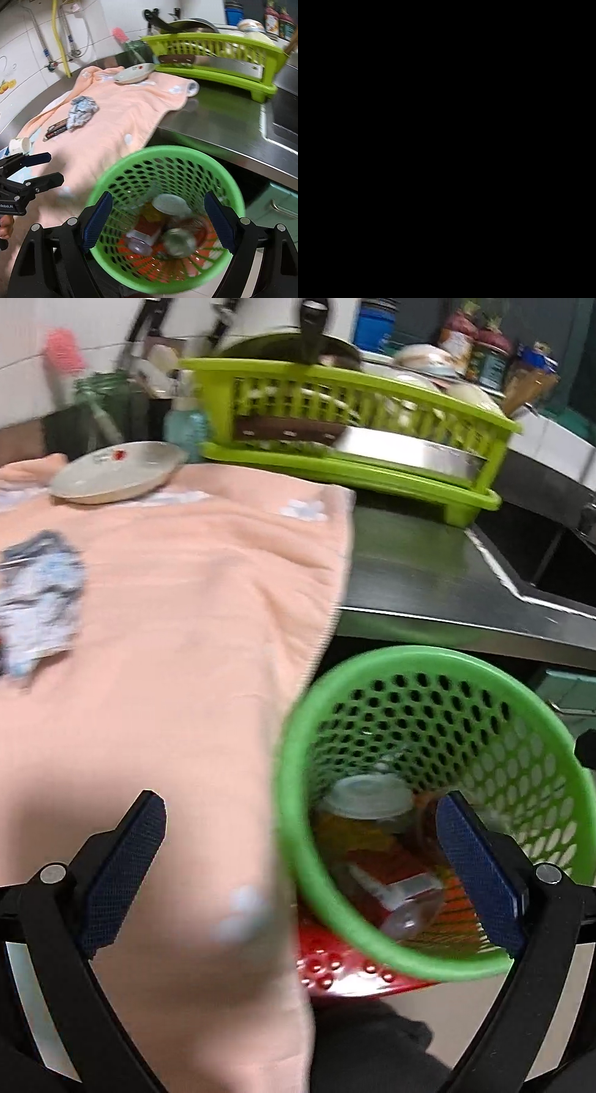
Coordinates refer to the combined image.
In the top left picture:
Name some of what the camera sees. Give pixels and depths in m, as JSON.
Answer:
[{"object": "lid", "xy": [169, 203], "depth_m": 0.341}]

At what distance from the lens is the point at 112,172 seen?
0.907 feet

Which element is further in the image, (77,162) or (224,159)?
(77,162)

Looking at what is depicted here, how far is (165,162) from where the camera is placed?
304mm

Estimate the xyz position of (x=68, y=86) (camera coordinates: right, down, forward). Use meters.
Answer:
(-0.411, -0.321, 0.579)

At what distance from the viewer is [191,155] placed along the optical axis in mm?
266

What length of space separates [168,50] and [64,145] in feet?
1.325

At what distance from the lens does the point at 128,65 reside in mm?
618

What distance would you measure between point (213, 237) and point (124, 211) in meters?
0.213

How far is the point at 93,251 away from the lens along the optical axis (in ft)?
0.549

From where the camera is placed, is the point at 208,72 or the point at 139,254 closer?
the point at 139,254

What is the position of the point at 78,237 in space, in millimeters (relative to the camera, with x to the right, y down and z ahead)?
(-41, 50, 61)

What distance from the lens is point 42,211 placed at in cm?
19.6

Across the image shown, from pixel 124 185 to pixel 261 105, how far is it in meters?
0.417

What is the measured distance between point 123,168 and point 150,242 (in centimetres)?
16.3

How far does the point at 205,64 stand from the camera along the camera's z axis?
1.018ft

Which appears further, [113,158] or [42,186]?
[113,158]

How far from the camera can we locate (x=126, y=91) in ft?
1.403
